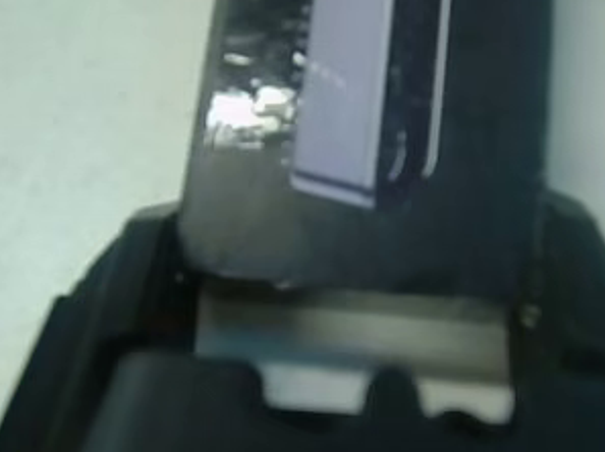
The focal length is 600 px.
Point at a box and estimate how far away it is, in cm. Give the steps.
Pixel: (367, 157)
Endpoints: (214, 12), (548, 36)
Apparent size = sqrt((548 - 214)^2 + (36 - 12)^2) = 335 px
Real size: about 5.5 cm
Distance = focal length * real size / apparent size = 600 * 5.5 / 335 = 9.9 cm
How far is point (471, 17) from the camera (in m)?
0.097
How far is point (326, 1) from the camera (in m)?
0.099
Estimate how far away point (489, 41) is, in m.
0.096
